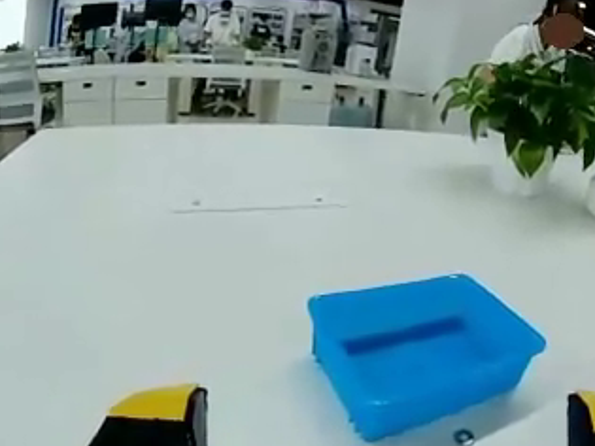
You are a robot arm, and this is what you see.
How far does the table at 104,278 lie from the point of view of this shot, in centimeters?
40.5 centimeters
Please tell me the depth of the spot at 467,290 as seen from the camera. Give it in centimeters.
35.5 centimeters
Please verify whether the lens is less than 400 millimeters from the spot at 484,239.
No
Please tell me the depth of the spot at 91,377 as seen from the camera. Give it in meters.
0.281 meters
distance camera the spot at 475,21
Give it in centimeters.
248.8 centimeters
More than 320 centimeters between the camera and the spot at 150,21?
Yes
